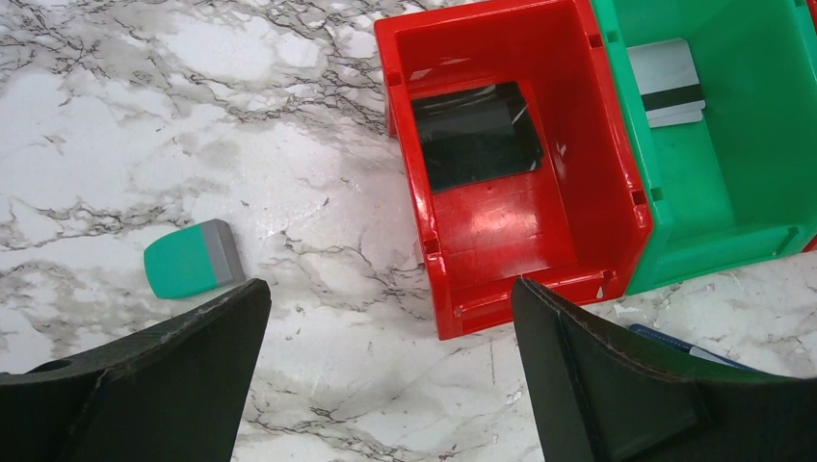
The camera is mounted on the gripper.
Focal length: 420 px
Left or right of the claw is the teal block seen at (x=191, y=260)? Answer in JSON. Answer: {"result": "left"}
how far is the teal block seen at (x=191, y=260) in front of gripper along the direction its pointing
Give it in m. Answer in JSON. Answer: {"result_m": 0.073}
